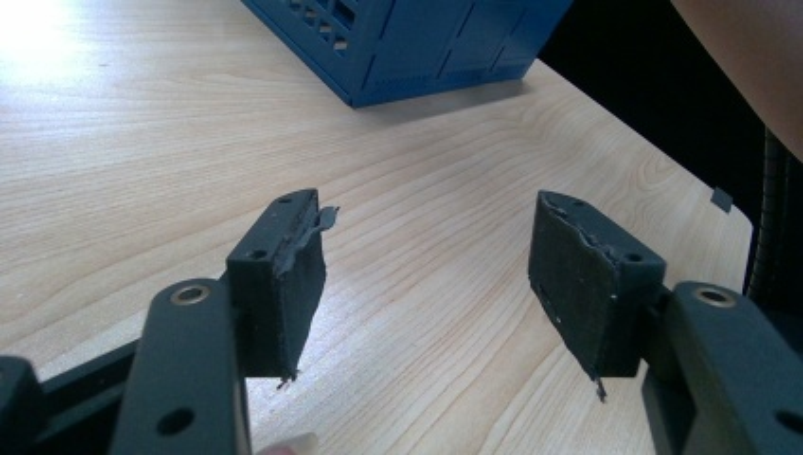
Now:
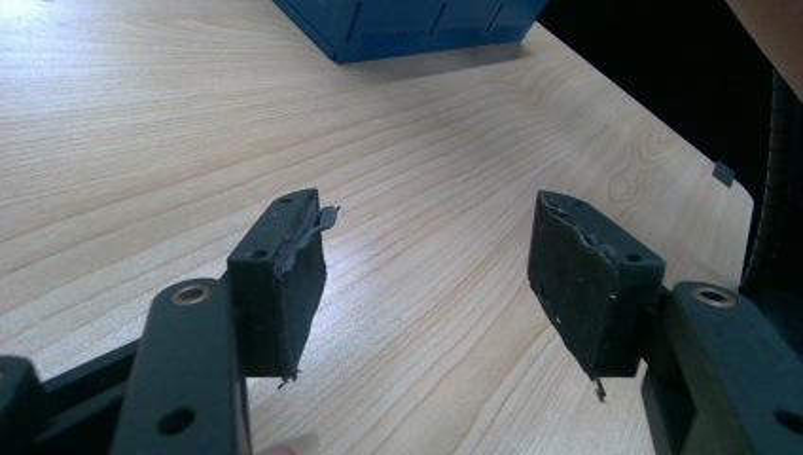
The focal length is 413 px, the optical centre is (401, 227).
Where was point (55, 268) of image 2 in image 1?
[118, 302]
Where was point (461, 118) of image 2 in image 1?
[467, 155]
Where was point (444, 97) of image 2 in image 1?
[451, 136]
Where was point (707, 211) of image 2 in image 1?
[705, 237]
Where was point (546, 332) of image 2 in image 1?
[550, 356]
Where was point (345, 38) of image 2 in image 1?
[361, 85]
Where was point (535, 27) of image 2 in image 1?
[535, 64]
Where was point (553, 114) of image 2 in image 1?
[554, 148]
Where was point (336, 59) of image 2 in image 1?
[352, 104]
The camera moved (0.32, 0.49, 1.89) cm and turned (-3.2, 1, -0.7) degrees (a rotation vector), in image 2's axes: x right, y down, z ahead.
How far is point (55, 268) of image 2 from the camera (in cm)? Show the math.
Match in image 1: (118, 302)
Lens distortion: small
Without the rotation = (118, 302) rotated by (3.2, -1, 0.7) degrees = (109, 276)
Shift in x = 109 - 55 = 54 px
Pixels from centre = 109 - 401 = -292 px
Depth = (focal length × move right - pixels from centre × move ahead) / shift = (413 × 0.32 - (-292) × 1.89) / 54 = (132.16 - (-551.88)) / 54 = 684.04 / 54 = 12.7 cm
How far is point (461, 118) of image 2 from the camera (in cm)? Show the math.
Match in image 1: (467, 155)
Lens distortion: small
Without the rotation = (467, 155) rotated by (3.2, -1, 0.7) degrees = (461, 132)
Shift in y = 132 - 118 = 14 px
Pixels from centre = 132 - 227 = -95 px
Depth = (focal length × move down - pixels from centre × move ahead) / shift = (413 × 0.49 - (-95) × 1.89) / 14 = (202.37 - (-179.55)) / 14 = 381.92 / 14 = 27.3 cm
